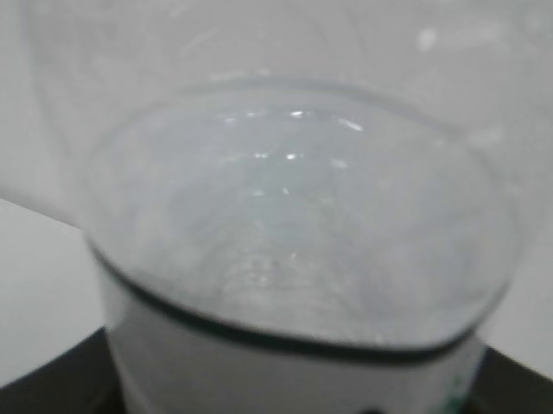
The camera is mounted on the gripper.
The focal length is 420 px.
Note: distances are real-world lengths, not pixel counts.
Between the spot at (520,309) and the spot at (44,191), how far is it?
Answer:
About 0.520 m.
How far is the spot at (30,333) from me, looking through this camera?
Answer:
About 0.367 m.
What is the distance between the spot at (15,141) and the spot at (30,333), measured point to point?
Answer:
About 0.227 m.
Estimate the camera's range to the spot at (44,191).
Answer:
About 0.505 m.
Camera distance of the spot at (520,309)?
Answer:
About 0.386 m.
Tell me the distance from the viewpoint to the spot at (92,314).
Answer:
About 0.397 m.
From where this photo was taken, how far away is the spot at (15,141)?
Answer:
About 0.481 m.
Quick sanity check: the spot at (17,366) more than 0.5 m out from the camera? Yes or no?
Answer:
No.
